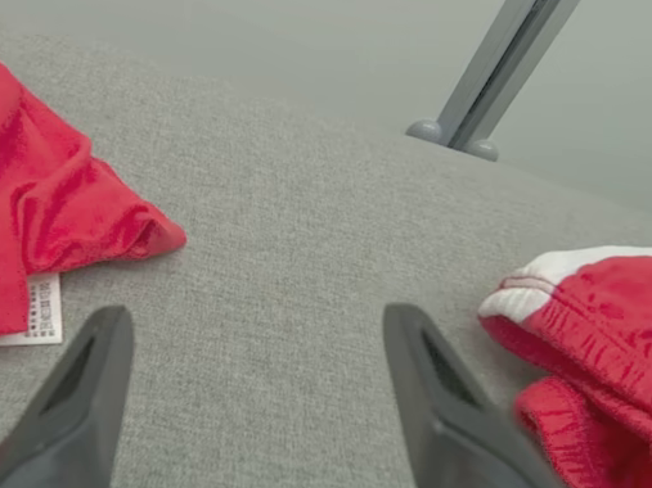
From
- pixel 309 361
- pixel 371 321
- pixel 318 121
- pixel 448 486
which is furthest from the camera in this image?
pixel 318 121

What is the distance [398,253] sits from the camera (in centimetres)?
27.2

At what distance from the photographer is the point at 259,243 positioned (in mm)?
243

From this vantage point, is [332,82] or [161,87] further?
[332,82]

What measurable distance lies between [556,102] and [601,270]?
1.764 feet

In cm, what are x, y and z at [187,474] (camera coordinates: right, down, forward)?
(-3.7, 6.1, 16.1)

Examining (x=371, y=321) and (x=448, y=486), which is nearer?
(x=448, y=486)

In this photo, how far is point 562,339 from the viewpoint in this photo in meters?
0.209

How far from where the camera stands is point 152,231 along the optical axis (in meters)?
0.200

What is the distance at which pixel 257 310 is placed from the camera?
0.704 feet

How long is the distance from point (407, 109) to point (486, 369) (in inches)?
20.60

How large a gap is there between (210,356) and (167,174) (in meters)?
0.097

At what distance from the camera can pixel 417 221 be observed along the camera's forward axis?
0.987 feet

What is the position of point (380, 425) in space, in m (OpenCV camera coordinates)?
(0.017, 0.057, 0.196)

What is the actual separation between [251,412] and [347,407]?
0.032 metres

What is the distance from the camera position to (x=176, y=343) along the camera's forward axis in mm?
191

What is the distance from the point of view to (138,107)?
0.294 m

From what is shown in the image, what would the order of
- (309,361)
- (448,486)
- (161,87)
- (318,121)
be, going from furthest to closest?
(318,121), (161,87), (309,361), (448,486)

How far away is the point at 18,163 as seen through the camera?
0.672ft

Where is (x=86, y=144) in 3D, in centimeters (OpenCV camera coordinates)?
(-8.7, -3.6, 22.5)

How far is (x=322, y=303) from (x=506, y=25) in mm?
532

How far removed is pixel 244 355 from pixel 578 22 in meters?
0.601

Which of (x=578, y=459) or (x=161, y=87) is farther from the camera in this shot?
(x=161, y=87)
